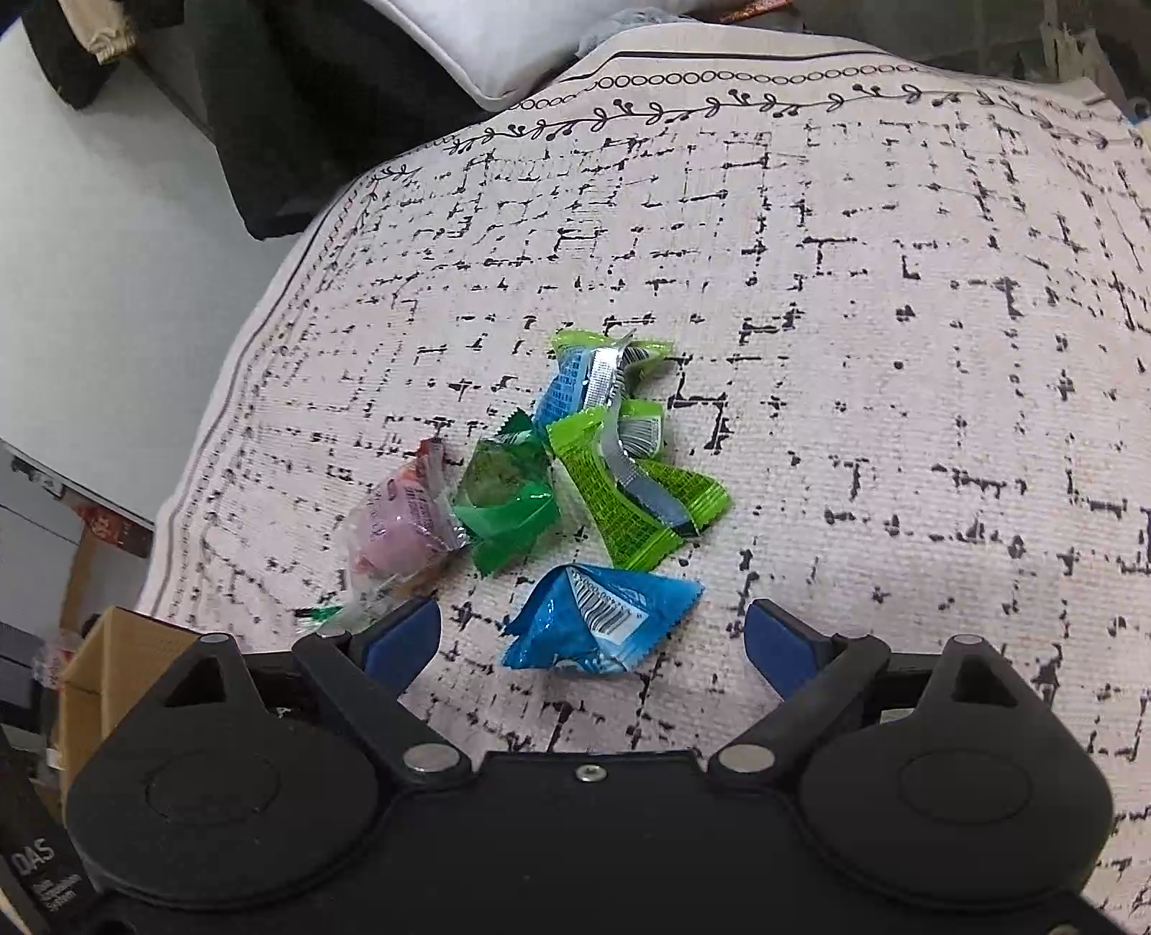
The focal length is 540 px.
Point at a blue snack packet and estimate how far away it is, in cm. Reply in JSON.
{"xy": [589, 618], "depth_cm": 15.0}
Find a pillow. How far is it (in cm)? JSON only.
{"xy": [497, 47], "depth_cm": 30.4}
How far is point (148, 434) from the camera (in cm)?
95.3
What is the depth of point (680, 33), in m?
0.265
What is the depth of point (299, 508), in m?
0.271
